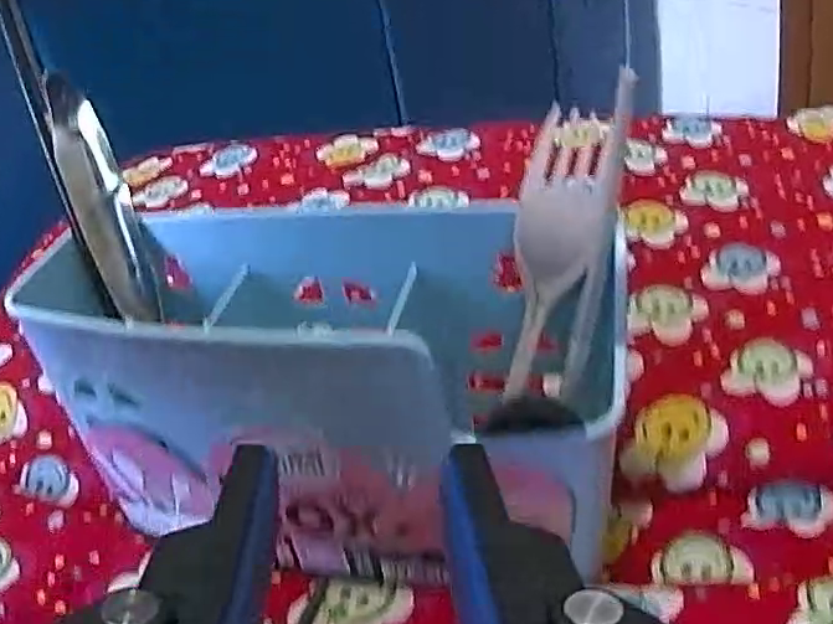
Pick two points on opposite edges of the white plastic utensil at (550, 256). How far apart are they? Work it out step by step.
Actual size ≈ 2.3 cm
Opposite edges: (515, 247), (588, 267)
Size in pixels = √((588 − 515)² + (267 − 247)²) = 76 px
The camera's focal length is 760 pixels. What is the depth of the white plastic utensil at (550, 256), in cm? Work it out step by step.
Depth = focal length × actual size ÷ size in pixels = 760 × 2.3 ÷ 76 = 23.0 cm
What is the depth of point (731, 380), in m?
0.275
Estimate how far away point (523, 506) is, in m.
0.209
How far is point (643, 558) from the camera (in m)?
0.247
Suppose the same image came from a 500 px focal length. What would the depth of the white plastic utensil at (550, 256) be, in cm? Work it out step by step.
Depth = focal length × actual size ÷ size in pixels = 500 × 2.3 ÷ 76 = 15.1 cm
